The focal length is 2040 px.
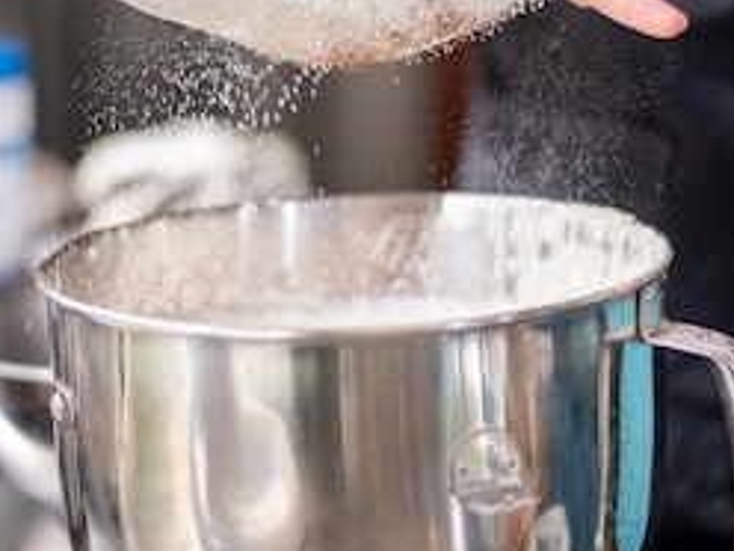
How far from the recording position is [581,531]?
854 millimetres

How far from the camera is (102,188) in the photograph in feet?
5.55

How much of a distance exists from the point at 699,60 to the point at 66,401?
580mm

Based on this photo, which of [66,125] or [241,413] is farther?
[66,125]

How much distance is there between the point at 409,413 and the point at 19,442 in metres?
0.51

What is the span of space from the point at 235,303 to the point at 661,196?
0.22m

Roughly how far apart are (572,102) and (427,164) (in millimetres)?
91

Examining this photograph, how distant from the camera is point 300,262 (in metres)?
1.04

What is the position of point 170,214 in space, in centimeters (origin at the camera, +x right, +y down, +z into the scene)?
(-10, -3, 99)

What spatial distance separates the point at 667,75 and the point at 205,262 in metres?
0.24

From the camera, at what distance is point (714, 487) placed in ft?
4.35

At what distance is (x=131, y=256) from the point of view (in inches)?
38.1

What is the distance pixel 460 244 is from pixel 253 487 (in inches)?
9.7

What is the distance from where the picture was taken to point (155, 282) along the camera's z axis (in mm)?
992

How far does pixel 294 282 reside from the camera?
3.41ft

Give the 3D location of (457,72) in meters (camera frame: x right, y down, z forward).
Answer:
(0.04, -0.09, 0.93)

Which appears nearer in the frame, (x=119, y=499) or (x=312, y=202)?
(x=119, y=499)

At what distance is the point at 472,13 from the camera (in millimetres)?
900

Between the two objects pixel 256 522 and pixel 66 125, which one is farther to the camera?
pixel 66 125

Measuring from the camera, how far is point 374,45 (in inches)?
35.8

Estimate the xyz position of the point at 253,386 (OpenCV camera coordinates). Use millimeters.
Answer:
(-45, 43, 803)
